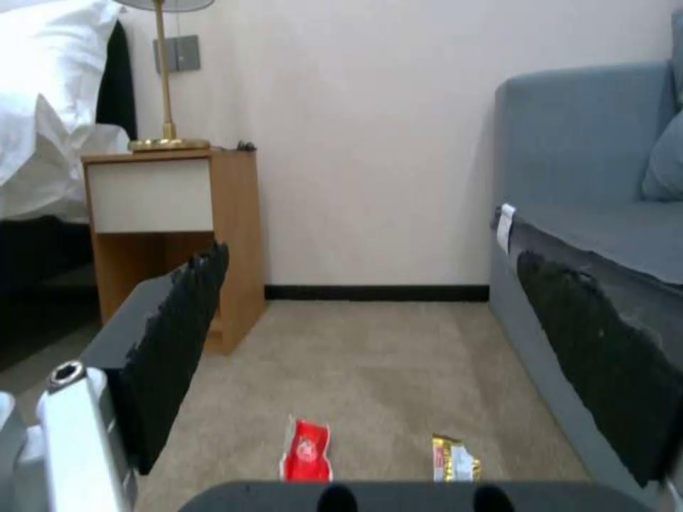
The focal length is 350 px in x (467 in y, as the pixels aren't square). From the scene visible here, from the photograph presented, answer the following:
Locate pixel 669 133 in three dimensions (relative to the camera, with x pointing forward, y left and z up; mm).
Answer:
(908, -866, 247)

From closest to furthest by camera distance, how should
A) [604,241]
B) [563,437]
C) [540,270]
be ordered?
[540,270] < [604,241] < [563,437]

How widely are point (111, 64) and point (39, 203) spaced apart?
58.8 centimetres

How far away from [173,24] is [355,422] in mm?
1258

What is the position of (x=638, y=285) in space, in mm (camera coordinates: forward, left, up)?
(435, -376, -26)

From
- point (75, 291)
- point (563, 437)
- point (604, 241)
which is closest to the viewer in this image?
point (604, 241)

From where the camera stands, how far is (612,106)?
0.972 metres

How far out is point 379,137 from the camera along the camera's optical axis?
4.085 ft

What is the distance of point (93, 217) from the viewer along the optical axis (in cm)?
99.0

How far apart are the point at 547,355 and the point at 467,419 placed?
193 millimetres

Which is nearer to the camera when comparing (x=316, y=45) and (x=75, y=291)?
(x=316, y=45)

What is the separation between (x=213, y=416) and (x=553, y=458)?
695mm

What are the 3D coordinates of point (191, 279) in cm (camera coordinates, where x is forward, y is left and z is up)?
(9.3, 4.1, -0.4)

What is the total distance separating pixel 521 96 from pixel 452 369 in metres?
0.645

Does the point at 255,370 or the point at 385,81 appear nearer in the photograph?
the point at 255,370

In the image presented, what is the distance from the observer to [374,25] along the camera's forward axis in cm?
119.9

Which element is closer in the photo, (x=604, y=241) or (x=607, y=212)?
(x=604, y=241)

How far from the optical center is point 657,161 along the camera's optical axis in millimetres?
923

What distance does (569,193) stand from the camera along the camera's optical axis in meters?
1.006

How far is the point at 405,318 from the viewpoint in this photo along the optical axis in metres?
1.182

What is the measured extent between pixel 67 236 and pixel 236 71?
2.260ft

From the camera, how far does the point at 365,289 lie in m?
1.326

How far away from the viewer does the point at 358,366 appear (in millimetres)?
937
